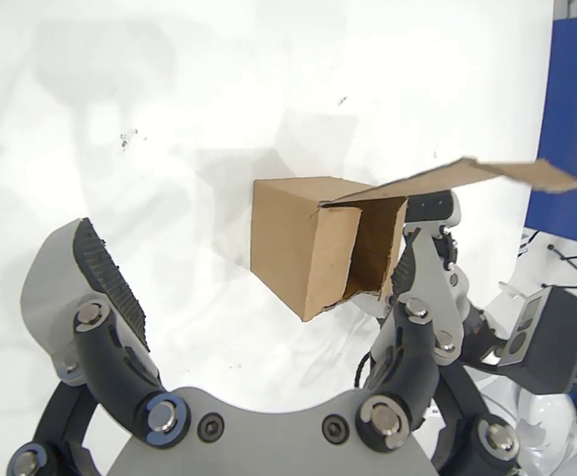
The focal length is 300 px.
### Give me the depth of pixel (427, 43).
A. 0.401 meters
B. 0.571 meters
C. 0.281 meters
C

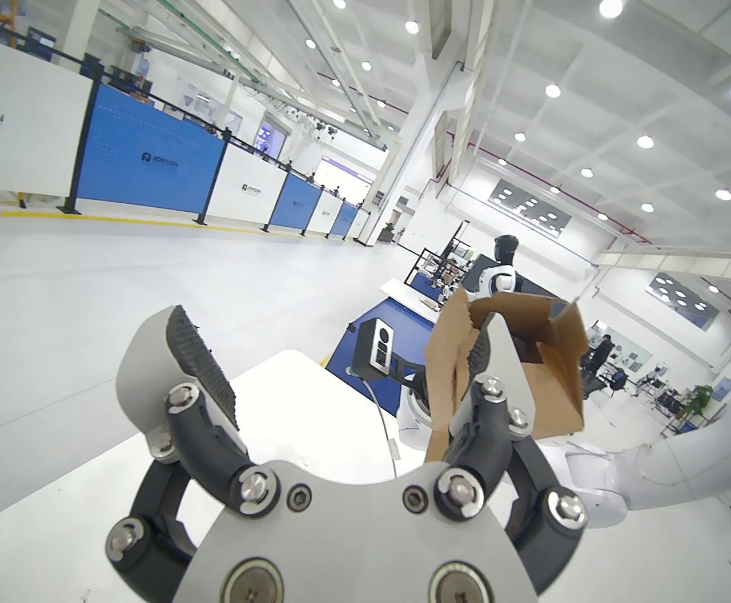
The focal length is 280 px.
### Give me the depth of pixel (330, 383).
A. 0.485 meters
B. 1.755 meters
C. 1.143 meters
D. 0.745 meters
D

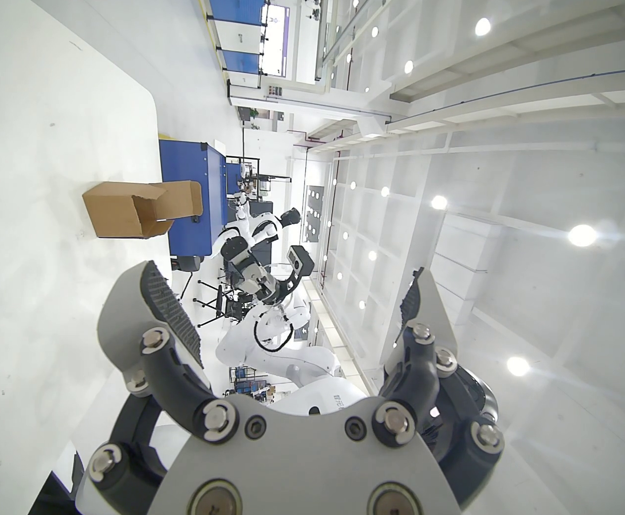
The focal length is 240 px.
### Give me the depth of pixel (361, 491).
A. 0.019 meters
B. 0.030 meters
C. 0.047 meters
C

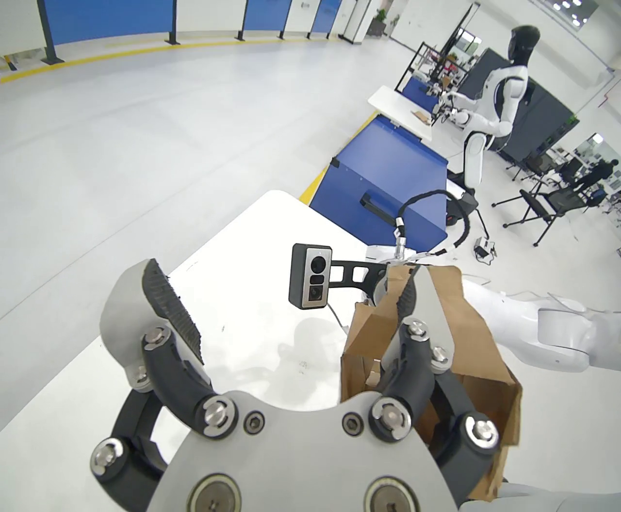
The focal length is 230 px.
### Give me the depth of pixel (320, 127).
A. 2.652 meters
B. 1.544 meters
A

